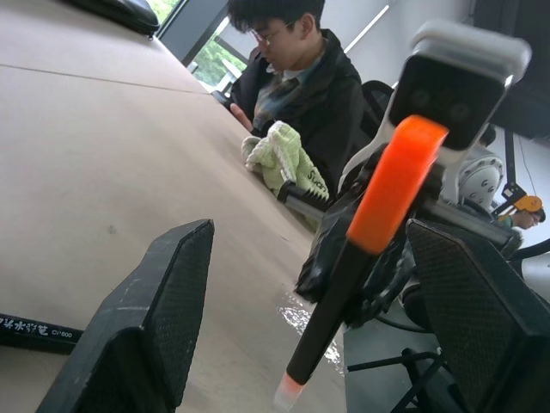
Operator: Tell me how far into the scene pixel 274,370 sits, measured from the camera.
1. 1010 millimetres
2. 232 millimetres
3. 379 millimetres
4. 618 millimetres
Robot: 2.
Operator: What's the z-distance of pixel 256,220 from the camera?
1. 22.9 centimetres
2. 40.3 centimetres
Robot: 2.
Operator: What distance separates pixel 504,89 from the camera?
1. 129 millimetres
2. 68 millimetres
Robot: 1.
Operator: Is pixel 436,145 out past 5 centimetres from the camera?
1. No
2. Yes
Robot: 2.
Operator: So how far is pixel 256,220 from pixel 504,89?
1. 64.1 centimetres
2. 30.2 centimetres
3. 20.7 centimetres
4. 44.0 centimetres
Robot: 2.
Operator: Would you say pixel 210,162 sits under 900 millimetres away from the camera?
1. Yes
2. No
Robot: 1.
